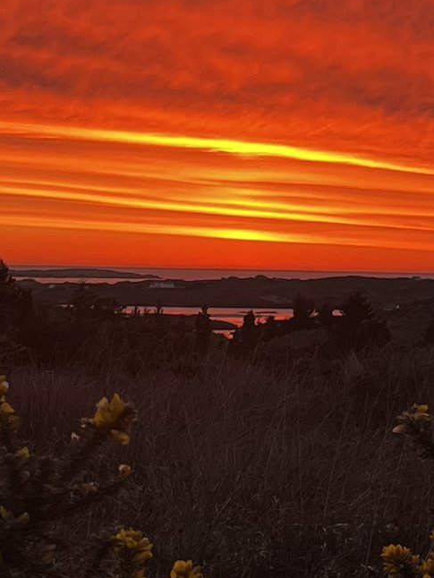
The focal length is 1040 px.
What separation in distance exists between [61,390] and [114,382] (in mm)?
1461

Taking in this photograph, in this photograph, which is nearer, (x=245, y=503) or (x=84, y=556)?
(x=84, y=556)

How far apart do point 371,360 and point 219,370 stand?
2.04 meters

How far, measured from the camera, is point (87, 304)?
14.6m

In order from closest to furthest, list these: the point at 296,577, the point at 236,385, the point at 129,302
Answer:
the point at 296,577 → the point at 236,385 → the point at 129,302

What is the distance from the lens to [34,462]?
8.60 feet

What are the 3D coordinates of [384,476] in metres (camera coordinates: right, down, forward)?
(1.12, 1.25, 7.18)

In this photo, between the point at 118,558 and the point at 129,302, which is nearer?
the point at 118,558

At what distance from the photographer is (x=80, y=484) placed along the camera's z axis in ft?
8.74

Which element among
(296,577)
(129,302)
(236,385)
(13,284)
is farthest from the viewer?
(129,302)

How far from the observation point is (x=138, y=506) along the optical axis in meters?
6.32

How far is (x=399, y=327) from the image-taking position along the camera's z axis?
20200mm

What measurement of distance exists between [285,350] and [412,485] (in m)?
7.08

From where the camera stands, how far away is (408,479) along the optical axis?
722 centimetres

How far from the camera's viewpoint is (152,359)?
41.8 ft

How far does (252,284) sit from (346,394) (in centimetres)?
2585

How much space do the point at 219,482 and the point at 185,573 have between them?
12.8ft

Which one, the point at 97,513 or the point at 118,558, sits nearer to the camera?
the point at 118,558

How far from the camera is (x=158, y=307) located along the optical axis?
632 inches

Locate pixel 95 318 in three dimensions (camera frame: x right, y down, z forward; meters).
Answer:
(-1.71, 0.42, 14.59)

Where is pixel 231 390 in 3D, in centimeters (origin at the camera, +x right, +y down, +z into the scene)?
(13, 96, 997)

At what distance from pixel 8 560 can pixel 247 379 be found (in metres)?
8.13

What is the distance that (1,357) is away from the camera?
11530 mm
